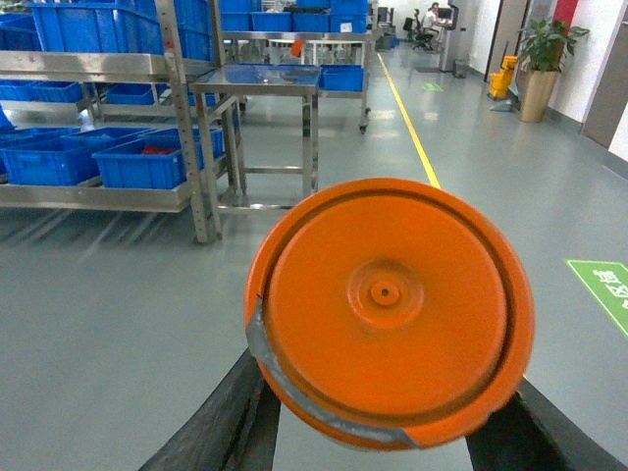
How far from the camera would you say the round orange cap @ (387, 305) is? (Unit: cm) ~6.7 cm
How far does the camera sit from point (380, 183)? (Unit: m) ~0.070 m
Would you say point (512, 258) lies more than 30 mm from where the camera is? yep
